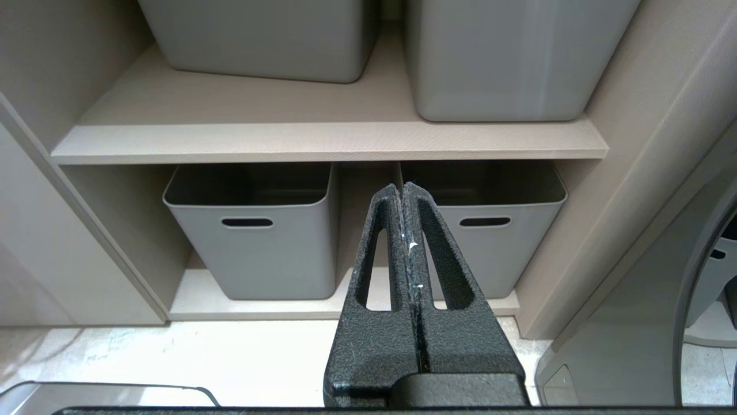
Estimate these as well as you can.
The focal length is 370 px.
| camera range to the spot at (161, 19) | 0.544 m. |
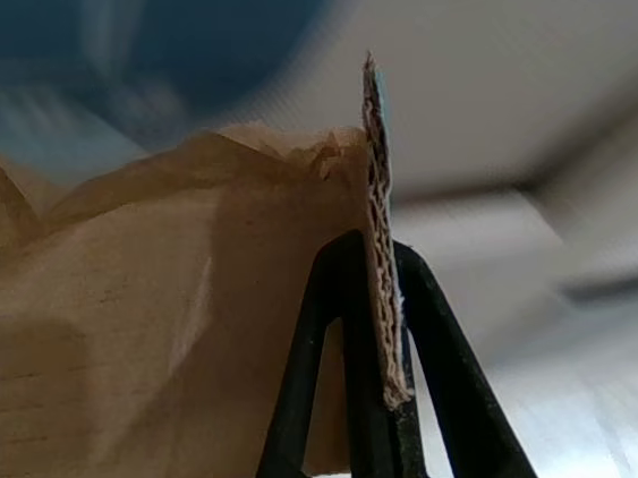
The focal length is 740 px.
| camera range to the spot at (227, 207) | 0.139 m. |
